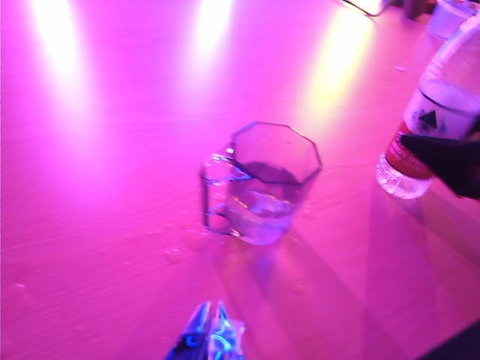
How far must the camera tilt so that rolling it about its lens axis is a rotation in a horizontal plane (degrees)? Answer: 44 degrees.
